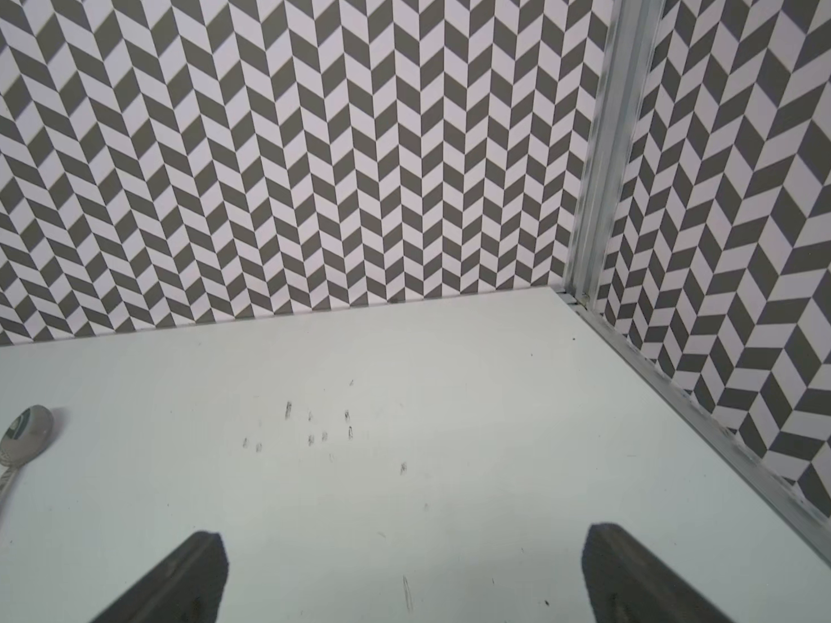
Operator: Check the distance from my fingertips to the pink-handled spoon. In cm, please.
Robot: 33.1
